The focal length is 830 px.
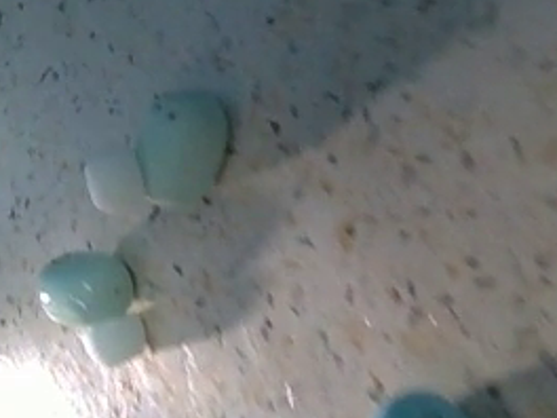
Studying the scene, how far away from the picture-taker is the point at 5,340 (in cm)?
20.4

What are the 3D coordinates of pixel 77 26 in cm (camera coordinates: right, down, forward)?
(-4.4, -4.0, 17.8)

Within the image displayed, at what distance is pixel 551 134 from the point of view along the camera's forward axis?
0.110m

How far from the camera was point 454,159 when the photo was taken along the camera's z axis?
0.393 ft

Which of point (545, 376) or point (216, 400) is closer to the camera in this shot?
point (545, 376)

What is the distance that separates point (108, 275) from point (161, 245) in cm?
1.2

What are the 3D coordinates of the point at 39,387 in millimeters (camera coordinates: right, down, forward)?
(-56, 42, 195)

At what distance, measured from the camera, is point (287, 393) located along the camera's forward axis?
143mm

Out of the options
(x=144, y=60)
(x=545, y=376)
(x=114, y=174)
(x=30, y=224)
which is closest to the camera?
(x=545, y=376)

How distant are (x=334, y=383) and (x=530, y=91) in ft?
0.186

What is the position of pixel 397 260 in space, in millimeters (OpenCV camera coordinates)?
(18, 8, 127)

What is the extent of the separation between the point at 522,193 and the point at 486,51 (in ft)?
0.067

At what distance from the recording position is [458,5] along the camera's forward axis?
11.8 centimetres

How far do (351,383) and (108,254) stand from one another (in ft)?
0.195

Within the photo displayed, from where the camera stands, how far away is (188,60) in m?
0.155

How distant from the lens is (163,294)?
0.536 ft

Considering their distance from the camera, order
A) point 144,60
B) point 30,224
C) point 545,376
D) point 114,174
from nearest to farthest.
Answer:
point 545,376 → point 114,174 → point 144,60 → point 30,224

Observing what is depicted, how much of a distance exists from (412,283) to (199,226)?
47 millimetres

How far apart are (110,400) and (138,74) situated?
0.069 metres

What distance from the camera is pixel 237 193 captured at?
14.9 cm

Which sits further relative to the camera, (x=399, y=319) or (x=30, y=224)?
(x=30, y=224)

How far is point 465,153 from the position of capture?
4.66 inches
